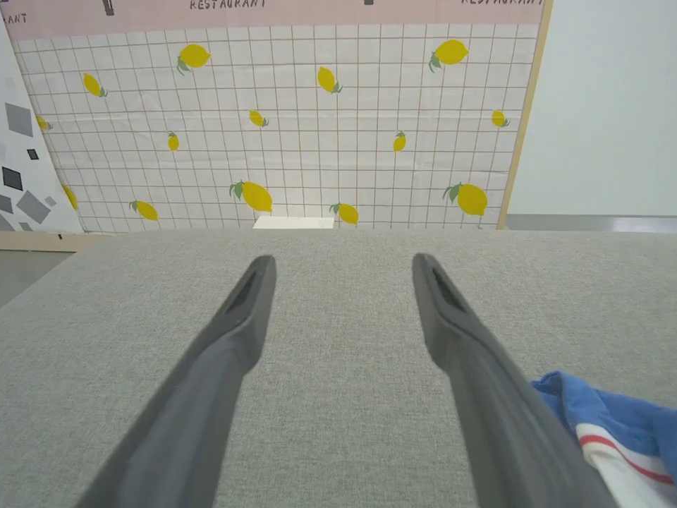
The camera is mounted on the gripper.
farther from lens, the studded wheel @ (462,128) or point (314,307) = not in frame
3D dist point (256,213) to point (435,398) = 88.8 centimeters
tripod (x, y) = can't see any tripod
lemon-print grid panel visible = yes
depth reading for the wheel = can't see any wheel
